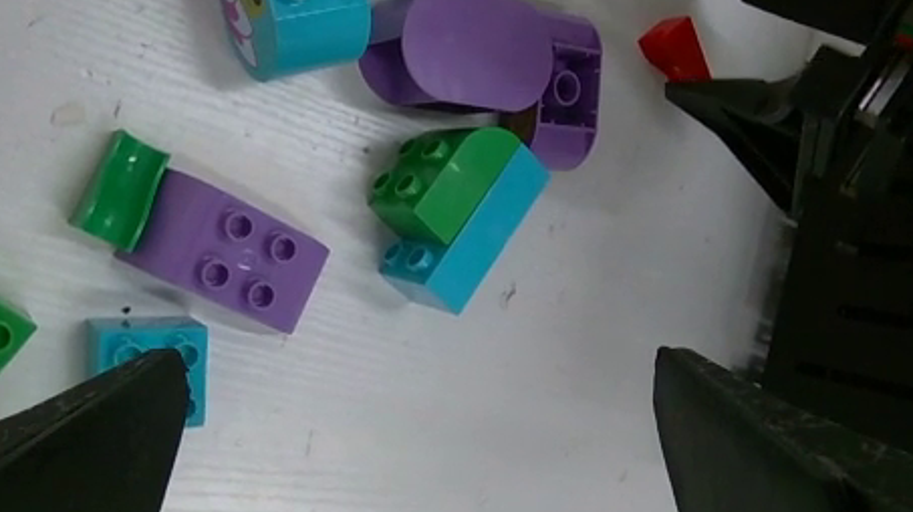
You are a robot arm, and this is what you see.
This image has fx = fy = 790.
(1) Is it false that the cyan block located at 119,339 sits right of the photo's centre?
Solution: yes
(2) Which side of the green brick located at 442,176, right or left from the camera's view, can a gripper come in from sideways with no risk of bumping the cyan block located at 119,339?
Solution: right
